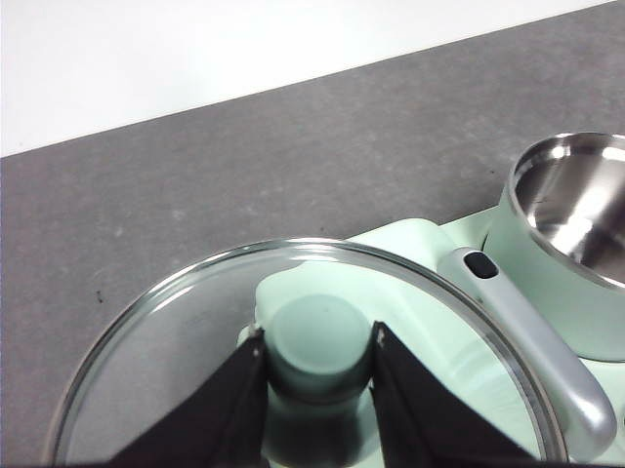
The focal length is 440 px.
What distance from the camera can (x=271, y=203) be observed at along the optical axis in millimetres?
511

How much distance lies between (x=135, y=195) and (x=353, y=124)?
293 mm

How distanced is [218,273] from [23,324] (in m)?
0.335

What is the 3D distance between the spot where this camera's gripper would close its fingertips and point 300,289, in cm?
6.4

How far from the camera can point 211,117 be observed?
62.1 centimetres

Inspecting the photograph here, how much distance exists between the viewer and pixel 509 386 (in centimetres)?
15.6

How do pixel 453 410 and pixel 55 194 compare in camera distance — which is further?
pixel 55 194

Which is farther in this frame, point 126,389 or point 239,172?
point 239,172

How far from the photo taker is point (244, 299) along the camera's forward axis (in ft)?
0.599

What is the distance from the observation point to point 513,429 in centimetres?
14.9

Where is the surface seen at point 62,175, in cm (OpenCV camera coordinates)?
(-31.5, -7.2, 54.7)

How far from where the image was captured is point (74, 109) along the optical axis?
56.8 cm

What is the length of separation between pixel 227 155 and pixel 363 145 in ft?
0.577

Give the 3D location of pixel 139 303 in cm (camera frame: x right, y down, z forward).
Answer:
(-6.8, 2.6, 16.8)

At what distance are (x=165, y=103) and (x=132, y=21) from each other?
4.50 inches

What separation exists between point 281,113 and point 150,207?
22.7 cm

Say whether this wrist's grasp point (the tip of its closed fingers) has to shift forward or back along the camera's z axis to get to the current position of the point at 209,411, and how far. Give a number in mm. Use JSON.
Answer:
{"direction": "back", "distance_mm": 43}

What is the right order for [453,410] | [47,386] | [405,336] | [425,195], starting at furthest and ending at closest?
[425,195]
[47,386]
[405,336]
[453,410]

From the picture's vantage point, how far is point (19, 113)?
1.781 feet

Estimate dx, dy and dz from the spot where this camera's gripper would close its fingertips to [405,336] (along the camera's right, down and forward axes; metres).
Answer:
(0.033, 0.011, 0.053)

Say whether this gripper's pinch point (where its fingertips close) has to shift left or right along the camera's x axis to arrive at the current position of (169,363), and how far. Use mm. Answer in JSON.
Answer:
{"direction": "left", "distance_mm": 56}

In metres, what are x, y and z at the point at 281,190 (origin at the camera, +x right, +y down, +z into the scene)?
(-0.045, -0.052, 0.523)

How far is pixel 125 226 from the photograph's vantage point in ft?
1.609

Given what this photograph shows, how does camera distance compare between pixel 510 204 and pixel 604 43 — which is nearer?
pixel 510 204

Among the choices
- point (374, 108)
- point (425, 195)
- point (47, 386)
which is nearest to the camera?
point (47, 386)

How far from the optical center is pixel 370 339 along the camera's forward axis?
0.110 meters

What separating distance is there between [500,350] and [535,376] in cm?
1.4
